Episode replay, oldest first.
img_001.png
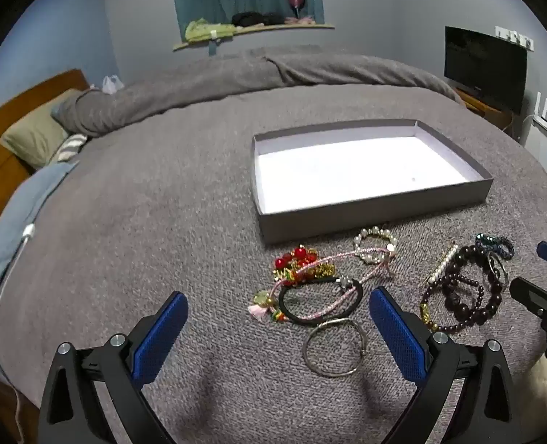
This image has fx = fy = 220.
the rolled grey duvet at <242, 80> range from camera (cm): 67.4
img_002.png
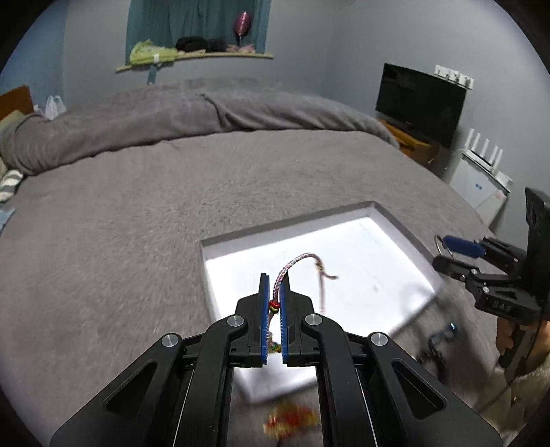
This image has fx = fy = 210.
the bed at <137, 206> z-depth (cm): 33.8
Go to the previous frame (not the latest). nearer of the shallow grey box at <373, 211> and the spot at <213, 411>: spot at <213, 411>
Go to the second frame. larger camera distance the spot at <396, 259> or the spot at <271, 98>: spot at <271, 98>
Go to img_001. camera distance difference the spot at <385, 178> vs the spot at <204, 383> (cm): 12.4
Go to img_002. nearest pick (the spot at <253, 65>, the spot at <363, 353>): spot at <363, 353>
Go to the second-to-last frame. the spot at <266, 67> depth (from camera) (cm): 66.4
